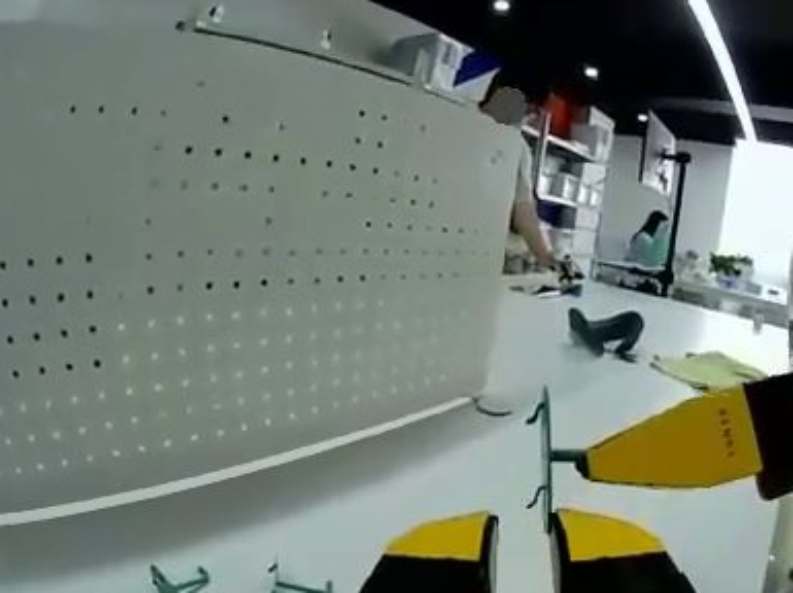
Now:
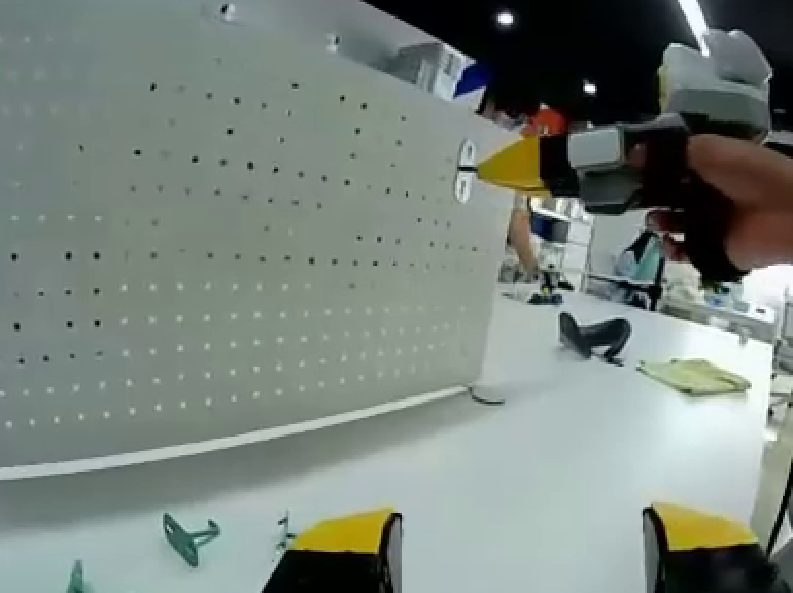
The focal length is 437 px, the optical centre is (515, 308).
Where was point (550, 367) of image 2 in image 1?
[560, 368]
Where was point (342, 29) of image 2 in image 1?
[334, 23]
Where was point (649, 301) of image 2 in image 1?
[661, 287]
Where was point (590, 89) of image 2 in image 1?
[591, 73]
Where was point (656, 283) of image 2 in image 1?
[666, 268]
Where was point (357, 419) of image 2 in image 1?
[354, 442]
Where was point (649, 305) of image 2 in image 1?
[661, 291]
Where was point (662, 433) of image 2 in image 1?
hidden
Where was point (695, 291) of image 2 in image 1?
[705, 273]
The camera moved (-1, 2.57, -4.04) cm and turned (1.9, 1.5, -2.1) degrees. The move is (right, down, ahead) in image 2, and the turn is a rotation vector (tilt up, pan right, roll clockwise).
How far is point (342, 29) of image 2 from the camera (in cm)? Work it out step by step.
Same point in image 1: (334, 23)
Lens distortion: too large to triangulate
Depth ≈ 250.9 cm
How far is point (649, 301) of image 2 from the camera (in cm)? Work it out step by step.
Same point in image 1: (661, 287)
Lens distortion: small
Corrected for the turn = (661, 287) rotated by (-1.9, -1.5, 2.1) degrees = (649, 307)
Disparity in y = 307 - 301 = 6 px, too small to triangulate
Depth ≈ 229.0 cm
